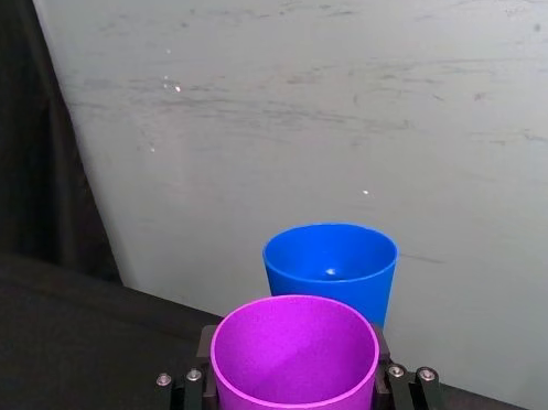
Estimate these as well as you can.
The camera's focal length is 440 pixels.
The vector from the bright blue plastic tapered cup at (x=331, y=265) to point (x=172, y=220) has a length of sixty-six centimetres.
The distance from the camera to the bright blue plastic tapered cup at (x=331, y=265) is twenty-four centimetres.
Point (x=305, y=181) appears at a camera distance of sixty-six centimetres.
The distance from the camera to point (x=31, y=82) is seventy-eight centimetres.
